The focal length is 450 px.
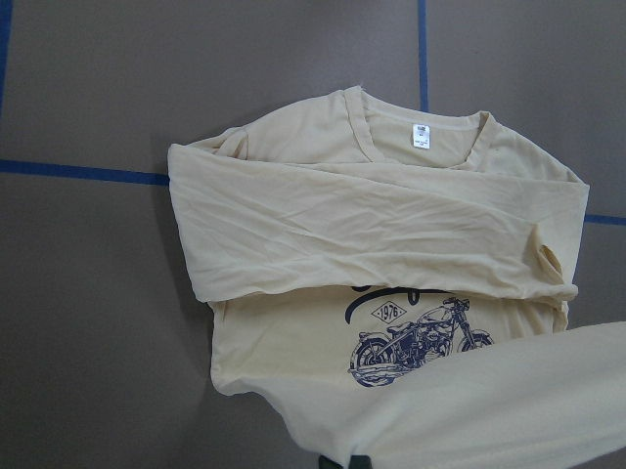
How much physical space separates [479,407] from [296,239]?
0.238m

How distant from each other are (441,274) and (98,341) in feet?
1.085

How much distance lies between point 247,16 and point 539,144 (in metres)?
0.370

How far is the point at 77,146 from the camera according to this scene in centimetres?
37.6

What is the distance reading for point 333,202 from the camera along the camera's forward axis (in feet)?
1.458

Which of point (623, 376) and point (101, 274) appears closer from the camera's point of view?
point (623, 376)

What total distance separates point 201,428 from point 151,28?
35.4 cm

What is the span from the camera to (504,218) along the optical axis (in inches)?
20.29

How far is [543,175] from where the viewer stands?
0.543 m

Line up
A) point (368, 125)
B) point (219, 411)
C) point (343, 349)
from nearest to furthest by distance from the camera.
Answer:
point (219, 411) < point (343, 349) < point (368, 125)

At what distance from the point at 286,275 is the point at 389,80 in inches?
9.44

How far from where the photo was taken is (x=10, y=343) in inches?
13.58

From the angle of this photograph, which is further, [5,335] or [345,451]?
[5,335]

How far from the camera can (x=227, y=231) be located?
404mm

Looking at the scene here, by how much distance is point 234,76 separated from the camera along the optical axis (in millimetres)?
429

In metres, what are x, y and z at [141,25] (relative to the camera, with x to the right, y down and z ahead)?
(-0.154, -0.189, 0.405)

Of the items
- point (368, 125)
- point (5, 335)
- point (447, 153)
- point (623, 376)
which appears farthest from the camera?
point (447, 153)

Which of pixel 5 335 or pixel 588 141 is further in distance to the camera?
pixel 588 141

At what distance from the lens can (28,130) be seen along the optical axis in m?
0.365

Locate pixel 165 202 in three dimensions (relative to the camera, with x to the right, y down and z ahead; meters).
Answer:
(-0.128, -0.030, 0.395)

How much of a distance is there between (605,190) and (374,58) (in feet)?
1.156

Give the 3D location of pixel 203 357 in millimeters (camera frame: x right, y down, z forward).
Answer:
(-94, 103, 392)

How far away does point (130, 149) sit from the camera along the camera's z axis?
39.0 centimetres
